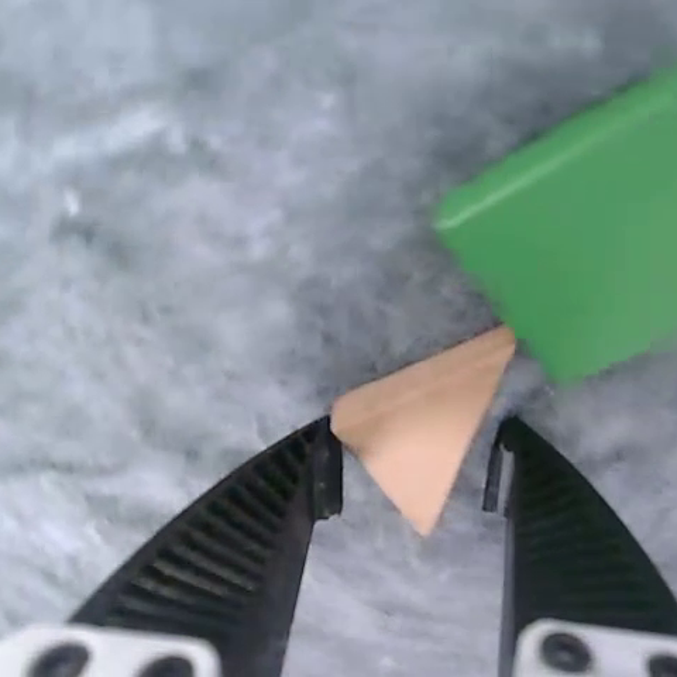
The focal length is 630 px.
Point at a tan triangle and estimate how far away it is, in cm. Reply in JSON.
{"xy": [422, 416], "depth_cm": 10.6}
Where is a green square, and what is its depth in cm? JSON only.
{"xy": [612, 227], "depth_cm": 8.5}
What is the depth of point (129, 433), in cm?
12.3
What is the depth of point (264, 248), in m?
0.10
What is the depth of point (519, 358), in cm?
11.0
